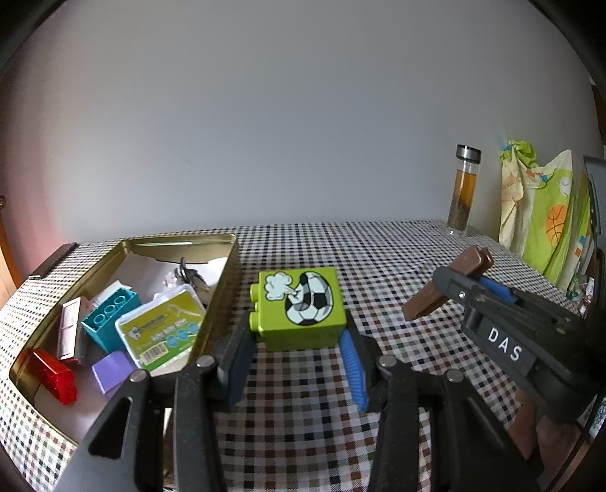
* **the lime-green toy block at (299, 311) width, estimated:** 4.2cm
